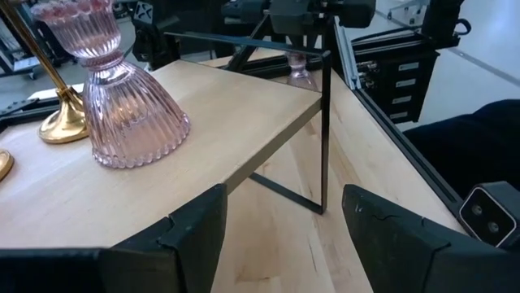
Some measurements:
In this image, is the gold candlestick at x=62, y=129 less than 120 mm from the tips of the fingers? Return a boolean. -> false
